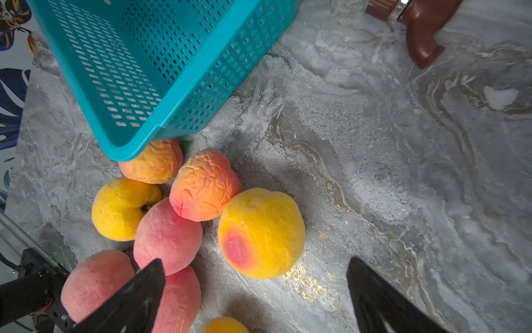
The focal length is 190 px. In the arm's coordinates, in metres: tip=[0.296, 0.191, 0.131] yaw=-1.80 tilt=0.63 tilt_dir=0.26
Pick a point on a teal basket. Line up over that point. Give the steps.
Teal basket: at (156, 60)
Going straight down, the gripper lands at: (281, 237)
Error right in the image: about -0.210 m
Error up in the image: about 0.215 m
Image right, in the arm's axes = (cos(yaw), sin(yaw)) = (cos(-1.80), sin(-1.80)) = (-0.227, -0.974)
Image up, in the arm's axes = (-sin(yaw), cos(yaw)) = (0.974, -0.227)
Move = error right * image right + error up * image up = -0.210 * (-0.227, -0.974) + 0.215 * (0.974, -0.227) = (0.257, 0.156) m
Target = tip + move = (0.296, 0.191) + (0.257, 0.156) = (0.553, 0.347) m
Length of the move = sqrt(0.257^2 + 0.156^2) = 0.301 m
Lined up before moving (within 0.02 m)? 0.301 >= 0.02, so no
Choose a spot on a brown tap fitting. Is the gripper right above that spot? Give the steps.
Brown tap fitting: at (425, 15)
Going straight down, the gripper lands at: (281, 237)
Error right in the image: about 0.117 m
Error up in the image: about 0.172 m
Image right, in the arm's axes = (cos(yaw), sin(yaw)) = (cos(-1.80), sin(-1.80)) = (-0.227, -0.974)
Image up, in the arm's axes = (-sin(yaw), cos(yaw)) = (0.974, -0.227)
Move = error right * image right + error up * image up = 0.117 * (-0.227, -0.974) + 0.172 * (0.974, -0.227) = (0.141, -0.153) m
Target = tip + move = (0.296, 0.191) + (0.141, -0.153) = (0.437, 0.038) m
Length of the move = sqrt(0.141^2 + (-0.153)^2) = 0.208 m
Lined up (within 0.02 m)? 0.208 >= 0.02, so no
